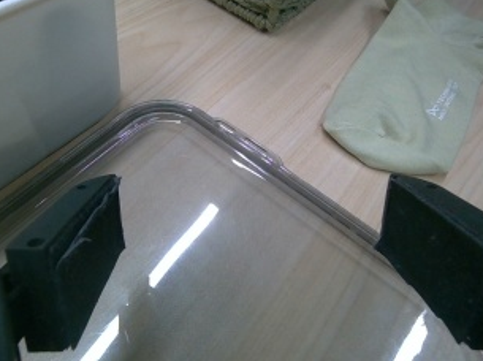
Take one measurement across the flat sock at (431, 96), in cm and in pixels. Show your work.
Actual size ≈ 7.7 cm
Opposite edges: (358, 57), (471, 118)
Apparent size = √((471 − 358)² + (118 − 57)²) = 128 px
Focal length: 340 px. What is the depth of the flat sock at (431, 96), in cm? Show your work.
Depth = focal length × actual size ÷ apparent size = 340 × 7.7 ÷ 128 = 20.5 cm
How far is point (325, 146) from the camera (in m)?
0.183
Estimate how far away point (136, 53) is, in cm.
20.2
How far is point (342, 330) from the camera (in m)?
0.134
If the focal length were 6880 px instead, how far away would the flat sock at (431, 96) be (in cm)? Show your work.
Depth = focal length × actual size ÷ apparent size = 6880 × 7.7 ÷ 128 = 413.9 cm
